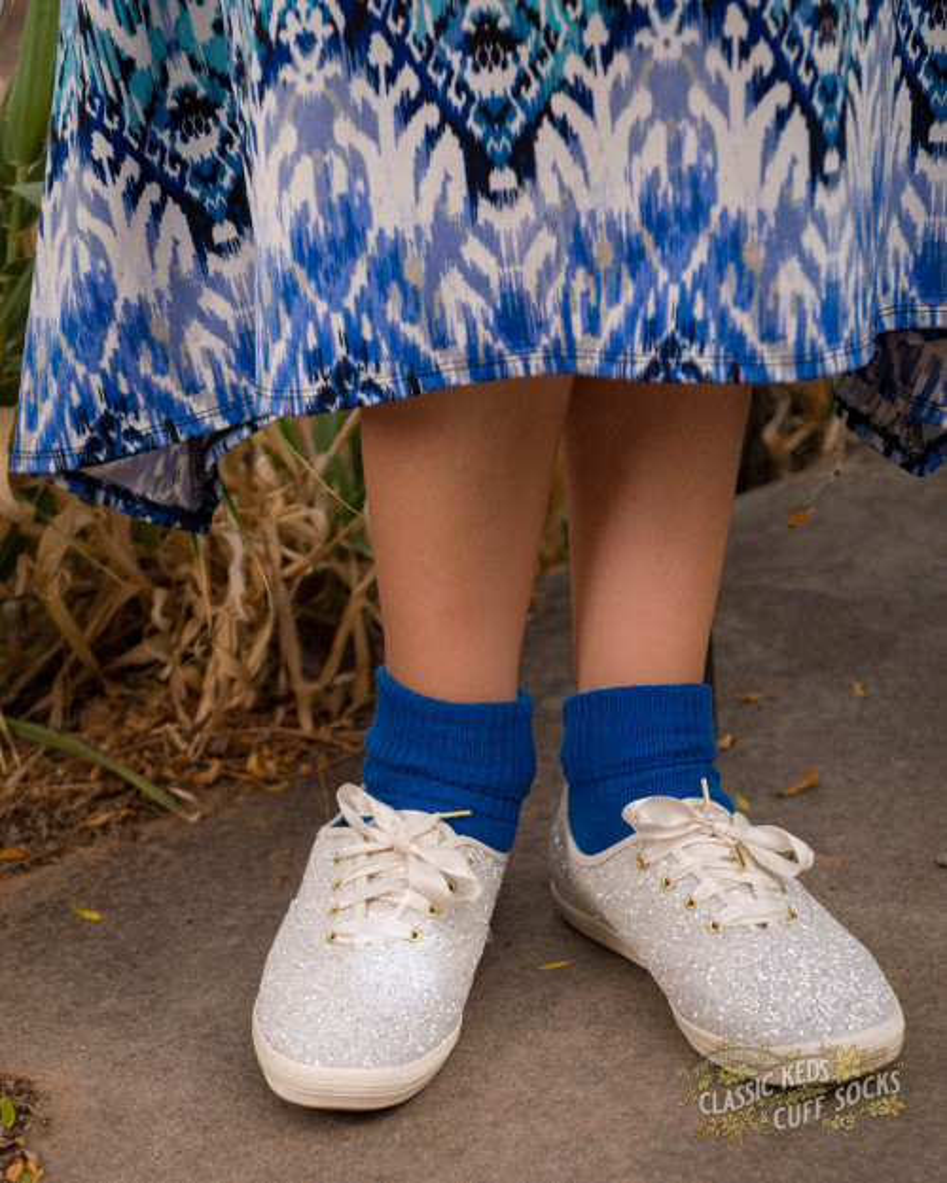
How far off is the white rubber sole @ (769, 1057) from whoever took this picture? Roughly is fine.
around 85 cm
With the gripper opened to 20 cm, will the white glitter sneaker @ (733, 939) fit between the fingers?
yes
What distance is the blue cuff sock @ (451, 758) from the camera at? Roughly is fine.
around 92 cm
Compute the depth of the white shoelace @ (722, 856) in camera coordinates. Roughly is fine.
around 91 cm
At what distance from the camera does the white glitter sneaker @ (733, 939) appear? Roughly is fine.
around 88 cm
